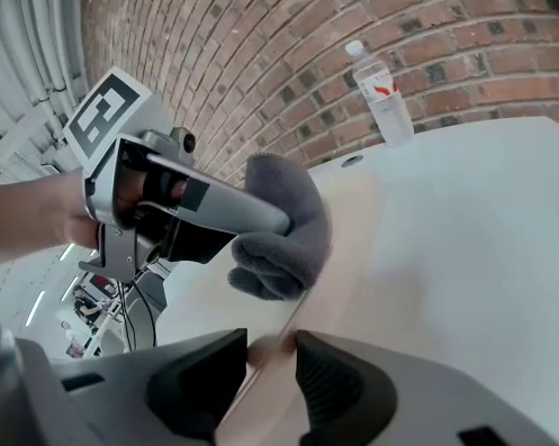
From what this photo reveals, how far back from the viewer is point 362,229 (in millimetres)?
215

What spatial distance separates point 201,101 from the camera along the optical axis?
1.942 feet

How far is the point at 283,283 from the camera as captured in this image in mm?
112

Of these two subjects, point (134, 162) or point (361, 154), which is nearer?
point (134, 162)

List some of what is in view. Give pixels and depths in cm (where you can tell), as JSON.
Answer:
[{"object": "cloth", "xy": [285, 242]}, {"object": "board", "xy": [358, 237], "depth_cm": 20.9}]

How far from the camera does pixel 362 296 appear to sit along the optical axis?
0.145 m

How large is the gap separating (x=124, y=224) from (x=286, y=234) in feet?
0.378

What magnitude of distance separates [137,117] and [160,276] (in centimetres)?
131.7

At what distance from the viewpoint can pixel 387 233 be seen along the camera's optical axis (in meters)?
0.184

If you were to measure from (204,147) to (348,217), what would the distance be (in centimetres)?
82.5

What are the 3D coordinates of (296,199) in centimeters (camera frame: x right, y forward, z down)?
(1.3, 13.3, -1.9)

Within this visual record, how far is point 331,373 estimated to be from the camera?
0.057 metres

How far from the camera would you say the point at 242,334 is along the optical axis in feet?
0.292

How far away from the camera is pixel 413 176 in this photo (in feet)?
0.742

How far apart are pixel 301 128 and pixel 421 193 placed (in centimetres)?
41.5

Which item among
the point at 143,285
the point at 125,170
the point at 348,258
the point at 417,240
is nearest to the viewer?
the point at 125,170

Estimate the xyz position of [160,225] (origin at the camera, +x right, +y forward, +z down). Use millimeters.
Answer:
(-109, 136, -1)

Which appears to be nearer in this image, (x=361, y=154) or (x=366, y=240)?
(x=366, y=240)
